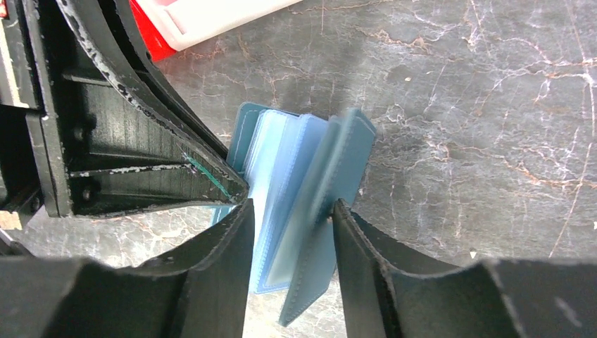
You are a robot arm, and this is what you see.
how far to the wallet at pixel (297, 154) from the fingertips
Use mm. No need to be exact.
About 25 mm
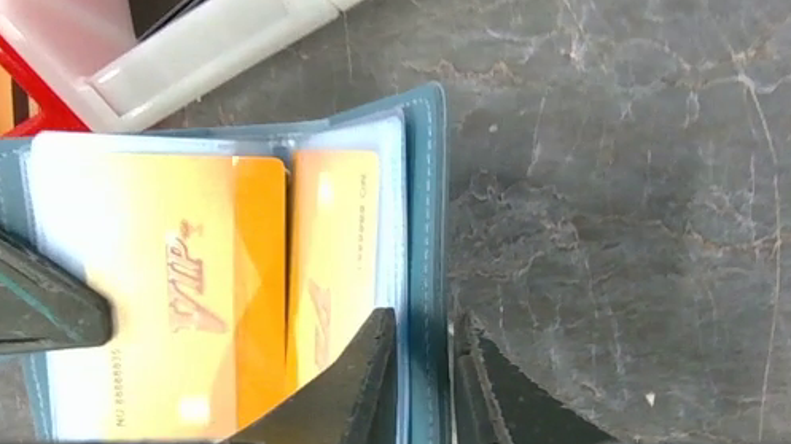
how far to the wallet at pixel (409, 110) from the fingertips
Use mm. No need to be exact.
About 46 mm
